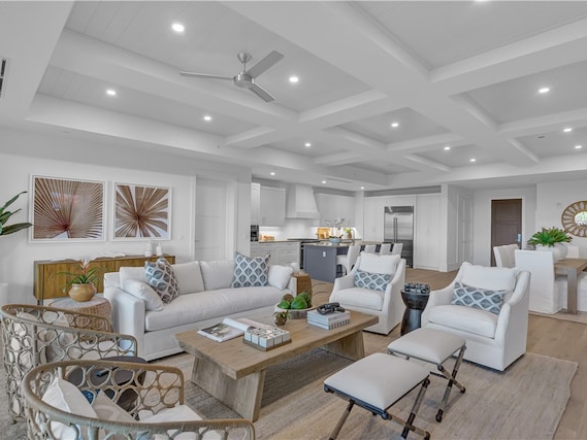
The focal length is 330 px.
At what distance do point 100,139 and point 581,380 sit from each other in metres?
6.18

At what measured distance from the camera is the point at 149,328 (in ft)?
10.1

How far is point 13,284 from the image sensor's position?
4.44 meters

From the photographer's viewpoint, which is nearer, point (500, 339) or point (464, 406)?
point (464, 406)

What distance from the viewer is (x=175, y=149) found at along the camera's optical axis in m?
5.40

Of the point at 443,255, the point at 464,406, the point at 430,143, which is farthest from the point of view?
the point at 443,255

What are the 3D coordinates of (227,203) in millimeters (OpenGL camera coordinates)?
(-1381, 345, -6946)

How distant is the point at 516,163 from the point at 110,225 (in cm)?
774

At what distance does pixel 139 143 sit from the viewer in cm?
499

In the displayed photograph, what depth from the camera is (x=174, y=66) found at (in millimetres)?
3215

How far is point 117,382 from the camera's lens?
69.7 inches

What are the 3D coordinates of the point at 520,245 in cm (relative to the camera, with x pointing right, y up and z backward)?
(632, -72, -944)

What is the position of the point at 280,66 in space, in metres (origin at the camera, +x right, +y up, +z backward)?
(-0.13, 1.49, -3.23)

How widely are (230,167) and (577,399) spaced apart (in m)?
5.95

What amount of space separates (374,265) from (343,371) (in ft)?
8.18

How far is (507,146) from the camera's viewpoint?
5.58 meters

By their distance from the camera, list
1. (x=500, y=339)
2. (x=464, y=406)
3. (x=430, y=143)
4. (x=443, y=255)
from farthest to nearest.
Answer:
(x=443, y=255) → (x=430, y=143) → (x=500, y=339) → (x=464, y=406)

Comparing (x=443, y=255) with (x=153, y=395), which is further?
(x=443, y=255)

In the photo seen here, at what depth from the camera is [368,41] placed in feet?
7.99

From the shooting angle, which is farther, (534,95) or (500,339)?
(534,95)

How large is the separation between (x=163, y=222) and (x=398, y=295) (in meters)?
4.08

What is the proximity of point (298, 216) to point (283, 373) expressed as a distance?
270 inches

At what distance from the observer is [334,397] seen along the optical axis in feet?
8.38
